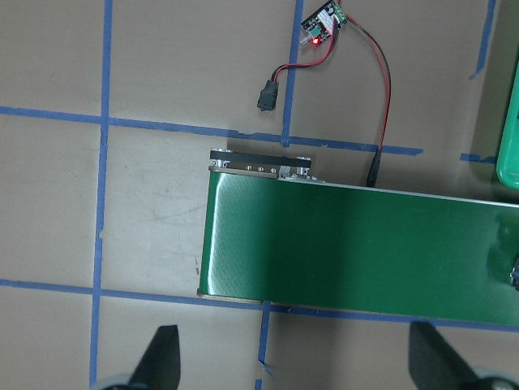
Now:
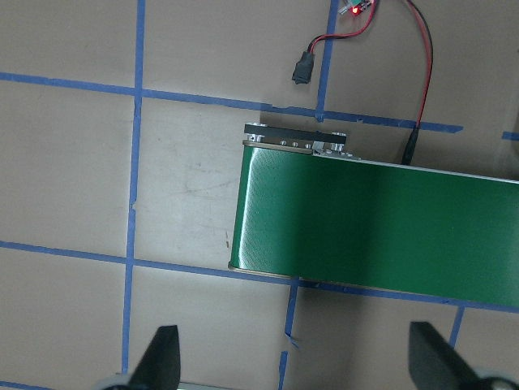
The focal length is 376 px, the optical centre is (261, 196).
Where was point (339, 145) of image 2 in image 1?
[304, 169]
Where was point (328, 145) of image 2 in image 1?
[294, 169]
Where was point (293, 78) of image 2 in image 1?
[258, 105]
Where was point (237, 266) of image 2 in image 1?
[206, 293]
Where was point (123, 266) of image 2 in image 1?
[90, 297]
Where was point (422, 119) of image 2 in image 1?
[384, 143]
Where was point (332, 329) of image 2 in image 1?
[306, 354]
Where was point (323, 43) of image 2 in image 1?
[286, 72]
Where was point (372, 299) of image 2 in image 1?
[345, 321]
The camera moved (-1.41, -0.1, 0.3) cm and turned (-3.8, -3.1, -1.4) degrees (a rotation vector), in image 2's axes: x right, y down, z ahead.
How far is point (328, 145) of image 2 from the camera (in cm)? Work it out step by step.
Match in image 1: (294, 169)
Lens distortion: small
With the camera's turn undone = (294, 169) rotated by (3.8, 3.1, 1.4) degrees = (316, 145)
Disparity in x = 316 - 328 = -12 px
Pixels from centre = 316 - 261 = 55 px
Depth = (focal length * move right - pixels from centre * move ahead) / disparity = (376 * (-1.41) - 55 * 0.3) / (-12) = (-530.16 - 16.5) / (-12) = -546.66 / (-12) = 45.6 cm
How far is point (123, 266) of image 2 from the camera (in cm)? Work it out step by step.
Match in image 1: (90, 297)
Lens distortion: small
With the camera's turn undone = (90, 297) rotated by (3.8, 3.1, 1.4) degrees = (114, 265)
Disparity in x = 114 - 123 = -9 px, too small to triangulate
Depth by eye: about 54.7 cm
